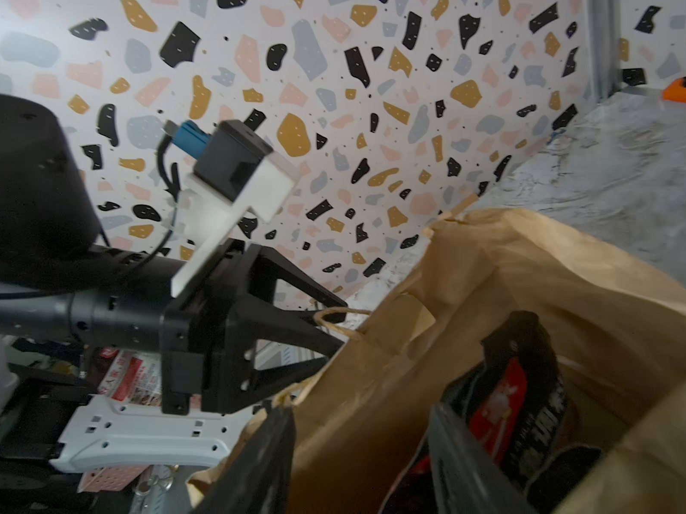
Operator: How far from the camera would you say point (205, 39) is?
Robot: Point (205, 39) sits about 0.421 m away.
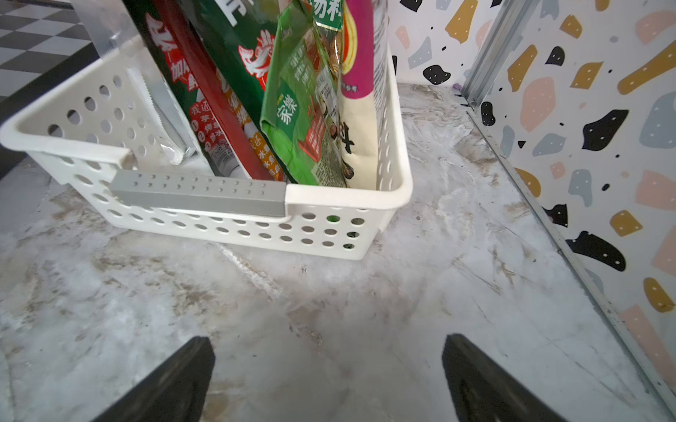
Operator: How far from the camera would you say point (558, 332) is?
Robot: Point (558, 332) sits about 0.183 m away.
